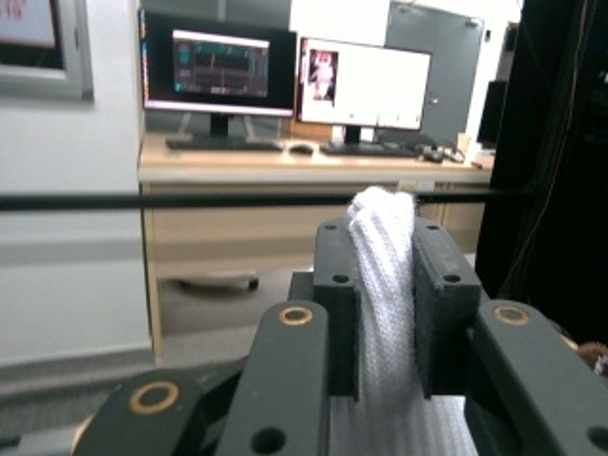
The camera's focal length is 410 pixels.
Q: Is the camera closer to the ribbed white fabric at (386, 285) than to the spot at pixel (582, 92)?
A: yes
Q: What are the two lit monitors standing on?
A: They are standing on a light wooden desk.
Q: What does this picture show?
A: A dark robotic gripper holds a piece of ribbed white fabric, with a desk and computer monitors in the background.
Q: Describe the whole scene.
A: In the foreground, a dark two-jawed gripper pinches a ribbed white cloth. Behind it, past a dark horizontal bar, a light wooden desk holds two lit monitors, with keyboards and a mouse in front of them. The room has pale walls and grey cabinet-like doors at the back.
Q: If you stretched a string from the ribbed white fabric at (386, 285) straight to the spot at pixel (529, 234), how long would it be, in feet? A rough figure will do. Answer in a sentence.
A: My estimate is 5 ft.
